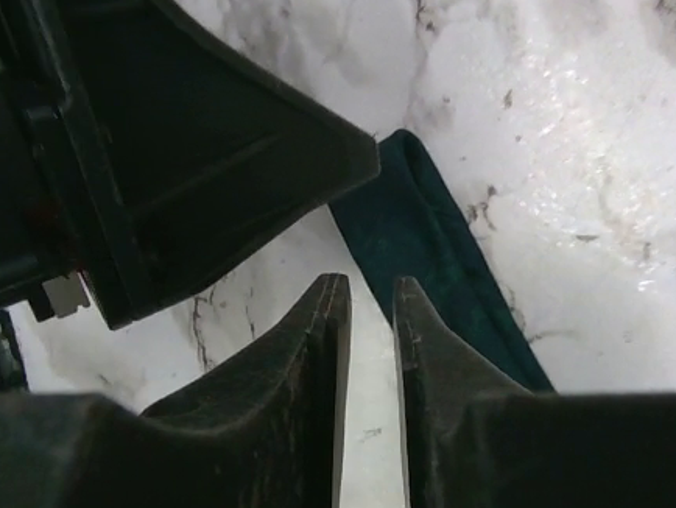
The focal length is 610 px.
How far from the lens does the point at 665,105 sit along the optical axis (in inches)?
7.49

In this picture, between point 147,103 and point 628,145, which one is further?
point 628,145

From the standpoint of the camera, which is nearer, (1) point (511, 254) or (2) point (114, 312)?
(2) point (114, 312)

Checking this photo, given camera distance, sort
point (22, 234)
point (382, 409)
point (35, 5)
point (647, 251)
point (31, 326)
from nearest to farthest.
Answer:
point (35, 5) < point (22, 234) < point (647, 251) < point (382, 409) < point (31, 326)

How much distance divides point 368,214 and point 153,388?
118 mm

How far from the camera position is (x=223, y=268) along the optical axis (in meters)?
0.147

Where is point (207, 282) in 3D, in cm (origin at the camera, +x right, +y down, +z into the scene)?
(-2.9, 0.6, 14.3)

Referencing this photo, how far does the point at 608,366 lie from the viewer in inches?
7.75

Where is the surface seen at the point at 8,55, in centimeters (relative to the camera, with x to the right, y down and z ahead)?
(-6.2, -3.7, 11.7)

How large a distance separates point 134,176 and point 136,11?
34 mm

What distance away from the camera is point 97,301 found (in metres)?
0.129

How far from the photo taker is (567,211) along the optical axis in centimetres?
20.2

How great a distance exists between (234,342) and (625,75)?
17.6cm

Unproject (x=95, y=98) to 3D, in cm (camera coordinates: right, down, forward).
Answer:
(-4.8, -3.1, 12.2)

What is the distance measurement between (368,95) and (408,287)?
0.120 meters

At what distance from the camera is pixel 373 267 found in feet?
0.736

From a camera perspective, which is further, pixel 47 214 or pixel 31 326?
pixel 31 326

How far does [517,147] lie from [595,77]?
3.5 cm

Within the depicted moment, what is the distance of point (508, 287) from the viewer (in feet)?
0.686

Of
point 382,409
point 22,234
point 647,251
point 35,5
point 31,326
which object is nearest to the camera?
point 35,5

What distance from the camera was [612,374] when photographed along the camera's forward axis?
19.6 cm

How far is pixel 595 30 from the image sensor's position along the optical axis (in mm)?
199
